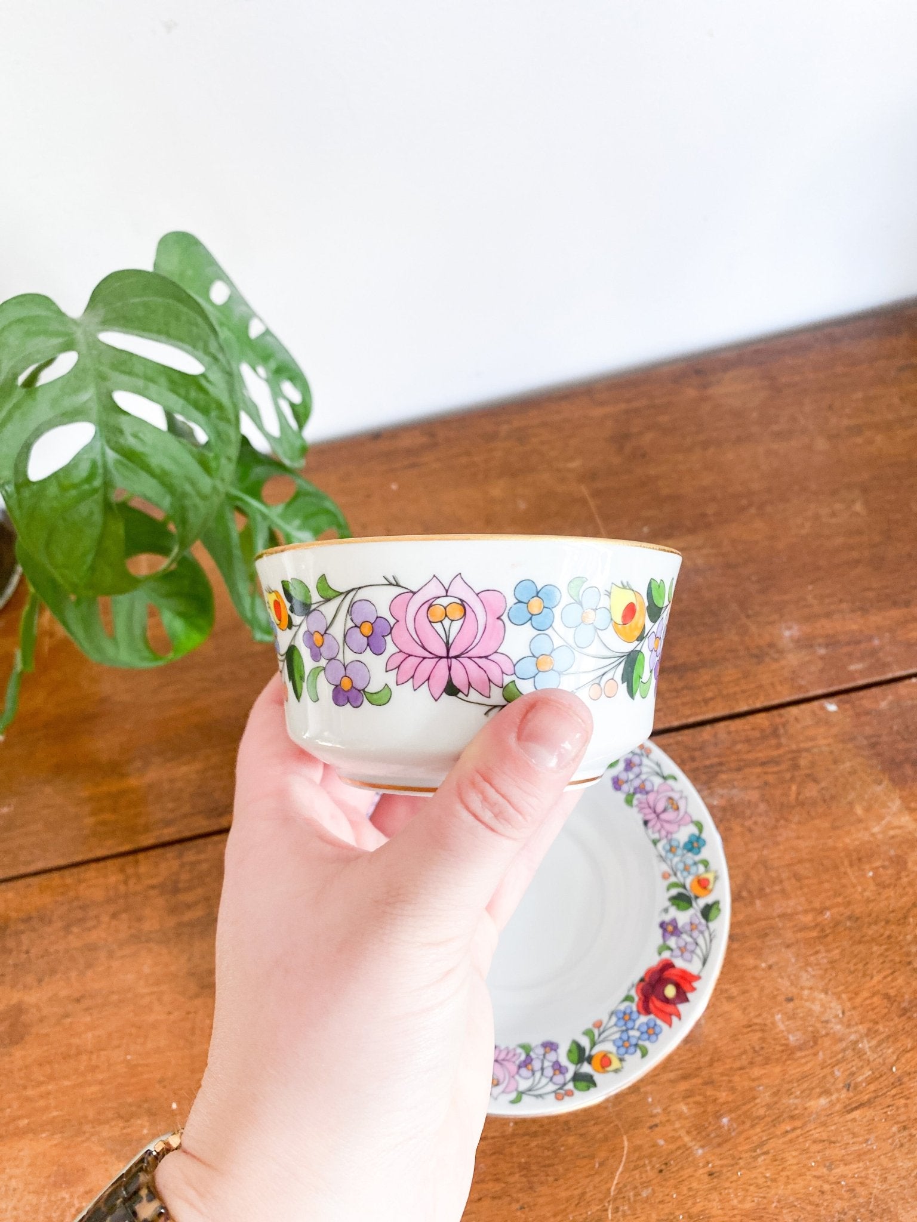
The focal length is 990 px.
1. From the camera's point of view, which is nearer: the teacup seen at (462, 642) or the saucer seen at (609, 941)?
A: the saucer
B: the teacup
B
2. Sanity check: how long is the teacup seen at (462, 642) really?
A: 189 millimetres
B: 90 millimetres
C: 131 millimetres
B
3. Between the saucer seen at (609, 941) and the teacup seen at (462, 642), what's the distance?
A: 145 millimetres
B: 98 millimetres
A
